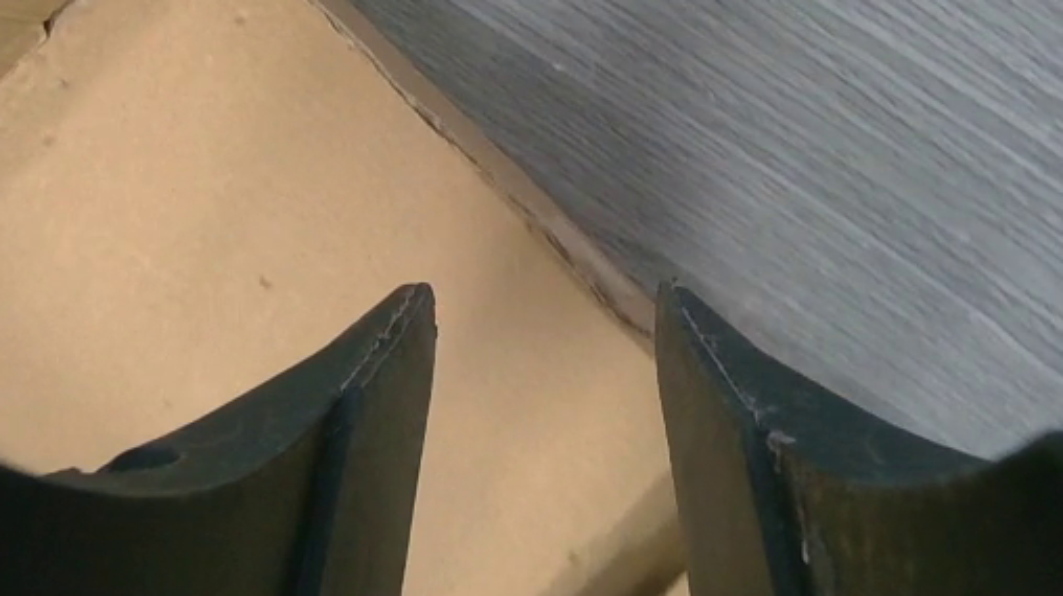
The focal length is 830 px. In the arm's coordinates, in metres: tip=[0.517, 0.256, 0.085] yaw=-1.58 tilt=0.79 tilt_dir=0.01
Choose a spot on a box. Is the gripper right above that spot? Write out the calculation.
Box: at (206, 231)
Where the gripper would land: (547, 246)
Error right in the image ≈ -0.092 m
Error up in the image ≈ 0.004 m
Image right, in the arm's axes = (cos(yaw), sin(yaw)) = (cos(-1.58), sin(-1.58)) = (-0.009, -1.000)
Image up, in the arm's axes = (-sin(yaw), cos(yaw)) = (1.000, -0.009)
Move = error right × image right + error up × image up = -0.092 × (-0.009, -1.000) + 0.004 × (1.000, -0.009) = (0.005, 0.092) m
Goal = tip + move = (0.517, 0.256) + (0.005, 0.092) = (0.522, 0.348) m
Length of the move = √(0.005² + 0.092²) = 0.092 m
Lined up (within 0.02 m)? 0.092 ≥ 0.02, so no
